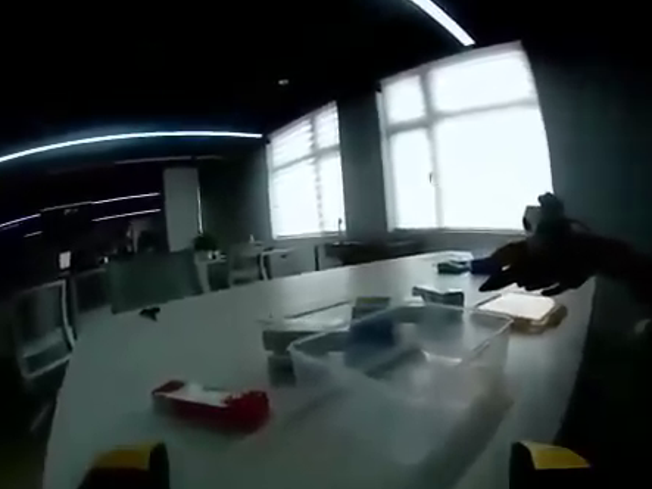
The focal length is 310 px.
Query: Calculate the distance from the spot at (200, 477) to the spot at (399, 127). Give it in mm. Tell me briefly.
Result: About 3364 mm.
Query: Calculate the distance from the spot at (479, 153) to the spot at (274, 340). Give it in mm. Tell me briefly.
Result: About 2640 mm.
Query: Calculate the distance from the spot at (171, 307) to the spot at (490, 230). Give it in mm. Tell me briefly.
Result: About 2395 mm.
